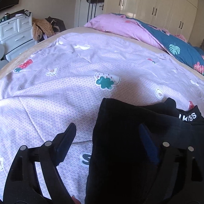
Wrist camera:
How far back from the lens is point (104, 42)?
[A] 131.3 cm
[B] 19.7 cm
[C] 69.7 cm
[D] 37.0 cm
D
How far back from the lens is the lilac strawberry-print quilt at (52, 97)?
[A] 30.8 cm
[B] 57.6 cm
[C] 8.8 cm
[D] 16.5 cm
D
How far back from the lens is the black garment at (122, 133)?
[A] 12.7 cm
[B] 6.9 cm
A
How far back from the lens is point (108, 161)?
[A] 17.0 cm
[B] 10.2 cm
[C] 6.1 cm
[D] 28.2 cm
B
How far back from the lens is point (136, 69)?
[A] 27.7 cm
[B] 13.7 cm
A
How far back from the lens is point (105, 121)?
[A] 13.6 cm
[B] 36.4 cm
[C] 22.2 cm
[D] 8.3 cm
A
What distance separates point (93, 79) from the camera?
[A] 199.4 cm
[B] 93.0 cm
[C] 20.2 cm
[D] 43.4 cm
C
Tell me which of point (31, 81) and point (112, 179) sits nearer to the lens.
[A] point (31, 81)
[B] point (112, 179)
B
